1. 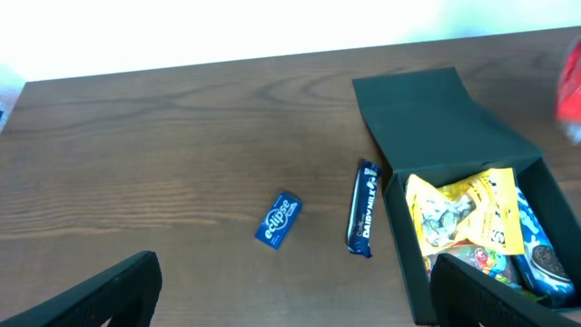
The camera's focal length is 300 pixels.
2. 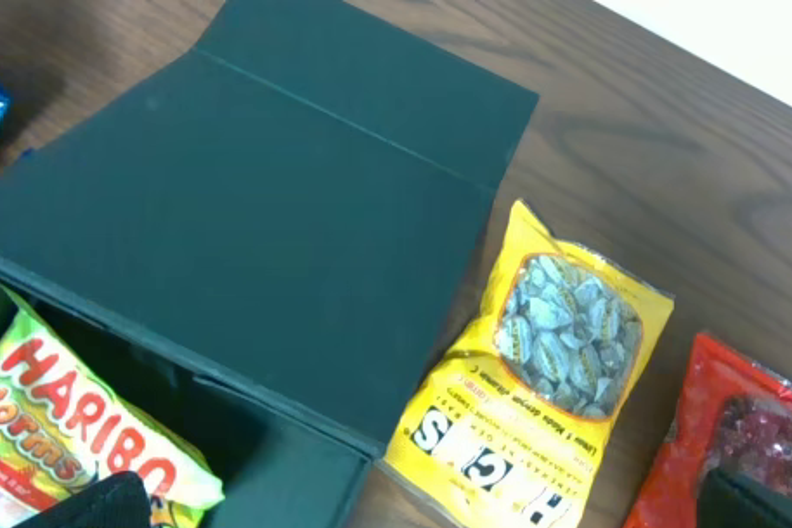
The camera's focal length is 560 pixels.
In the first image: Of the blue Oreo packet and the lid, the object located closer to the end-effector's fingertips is the blue Oreo packet.
